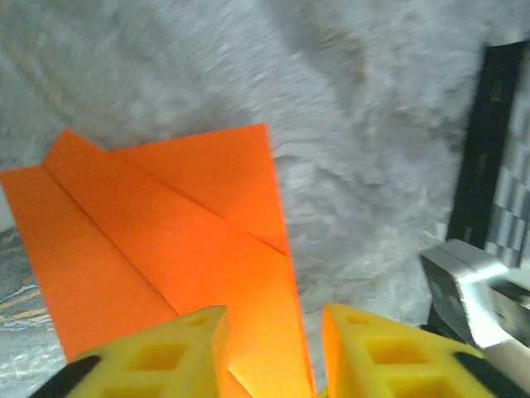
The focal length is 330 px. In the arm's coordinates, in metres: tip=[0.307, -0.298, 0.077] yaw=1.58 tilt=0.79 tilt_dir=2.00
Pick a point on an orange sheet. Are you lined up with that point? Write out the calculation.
Orange sheet: at (199, 259)
Going straight down, the gripper lands at: (179, 268)
Offset right in the image: about 0.009 m
Offset up in the image: about 0.003 m
Image right, in the arm's axes = (cos(yaw), sin(yaw)) = (cos(1.58), sin(1.58)) = (-0.009, 1.000)
Image up, in the arm's axes = (-sin(yaw), cos(yaw)) = (-1.000, -0.009)
Move = offset right * image right + offset up * image up = 0.009 * (-0.009, 1.000) + 0.003 * (-1.000, -0.009) = (-0.003, 0.009) m
Target = tip + move = (0.307, -0.298) + (-0.003, 0.009) = (0.304, -0.289) m
Length of the move = sqrt((-0.003)^2 + 0.009^2) = 0.009 m
Lined up (within 0.02 m)? 0.009 < 0.02, so yes
